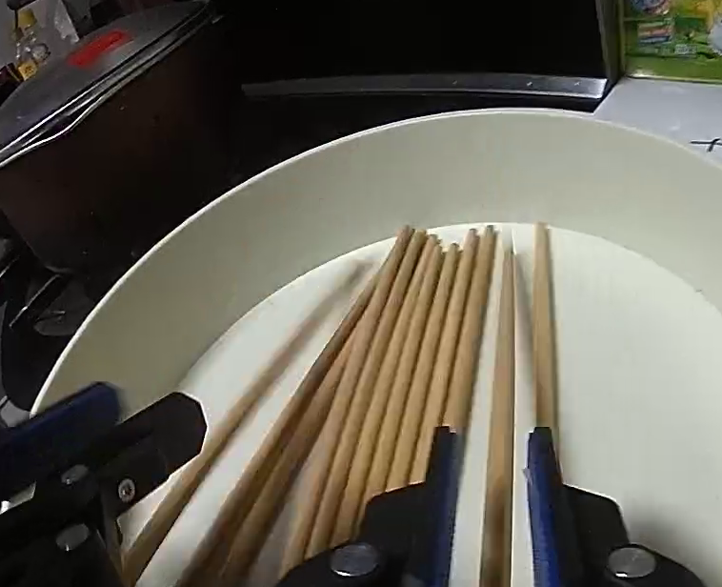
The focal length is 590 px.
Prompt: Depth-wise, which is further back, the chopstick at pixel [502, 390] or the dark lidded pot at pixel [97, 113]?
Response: dark lidded pot

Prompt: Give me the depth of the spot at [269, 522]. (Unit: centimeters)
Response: 20.1

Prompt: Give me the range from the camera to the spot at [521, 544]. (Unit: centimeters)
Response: 16.1

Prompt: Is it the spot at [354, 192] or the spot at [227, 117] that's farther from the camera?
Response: spot at [227, 117]

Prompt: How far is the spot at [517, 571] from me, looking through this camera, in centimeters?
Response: 15.6

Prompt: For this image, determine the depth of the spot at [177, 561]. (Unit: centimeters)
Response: 20.2

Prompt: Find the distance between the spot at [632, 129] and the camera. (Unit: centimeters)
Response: 19.9

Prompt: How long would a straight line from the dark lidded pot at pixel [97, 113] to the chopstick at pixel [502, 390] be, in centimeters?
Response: 24.0

